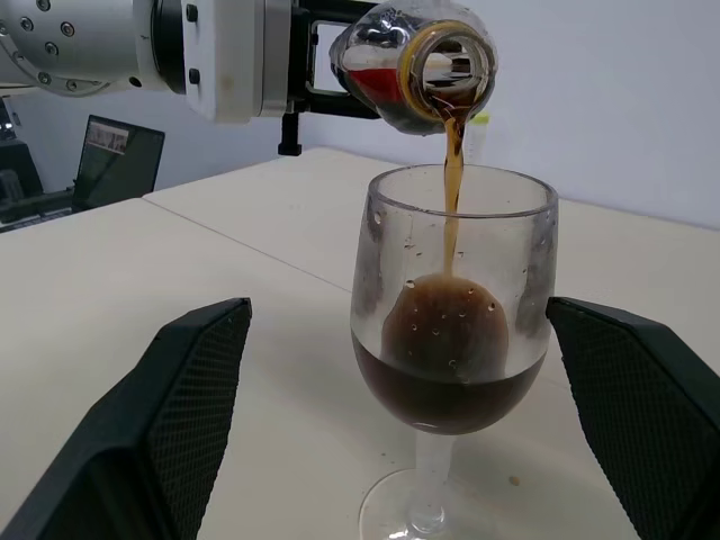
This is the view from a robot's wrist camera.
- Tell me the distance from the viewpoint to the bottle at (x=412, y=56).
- Around 131 millimetres.
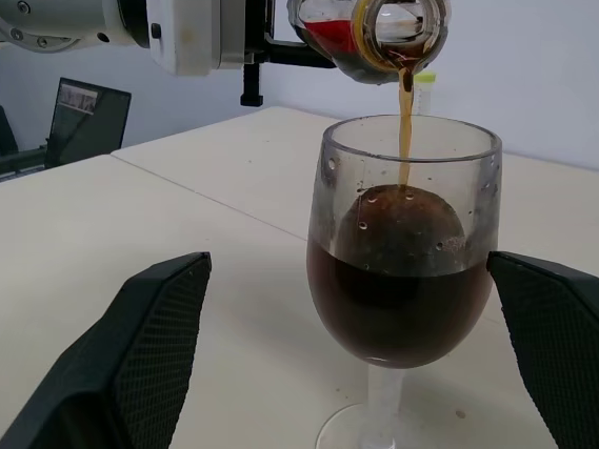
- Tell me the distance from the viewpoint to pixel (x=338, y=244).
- Around 136 millimetres.
